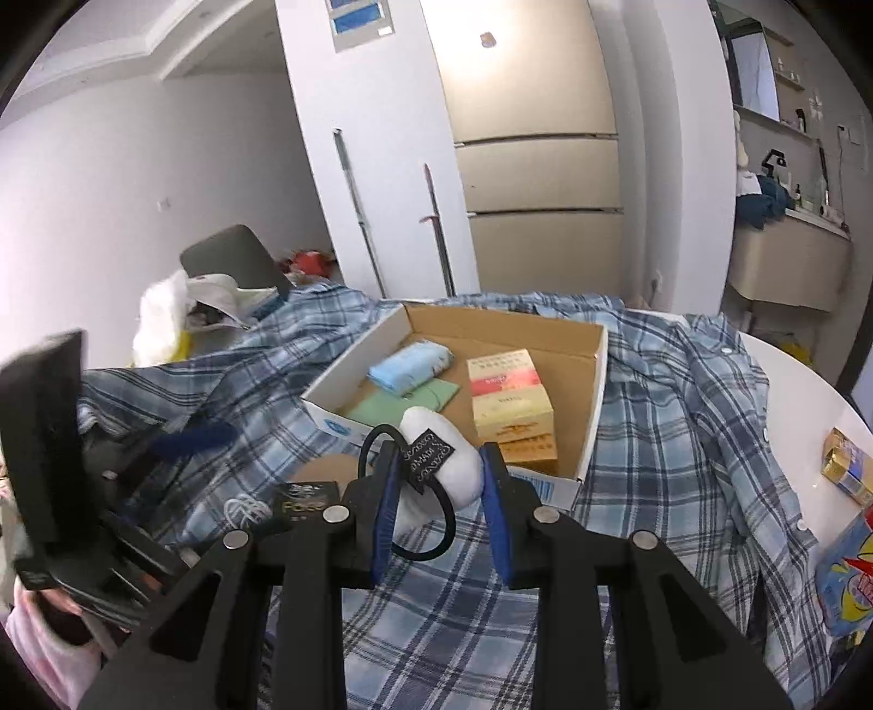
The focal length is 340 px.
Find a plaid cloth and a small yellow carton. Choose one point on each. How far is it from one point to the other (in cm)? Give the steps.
Plaid cloth: at (683, 464), depth ≈ 20.1 cm
Small yellow carton: at (510, 400), depth ≈ 23.8 cm
Difference across the image ≈ 14.8 cm
Depth difference = 23.8 - 20.1 = 3.7 cm
Distance = √(difference across the image² + depth difference²) = √(14.8² + 3.7²) = 15.3 cm
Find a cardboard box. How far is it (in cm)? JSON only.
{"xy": [568, 351], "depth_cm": 33.2}
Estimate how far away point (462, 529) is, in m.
0.209
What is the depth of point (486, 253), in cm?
111.3
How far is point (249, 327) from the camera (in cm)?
46.9
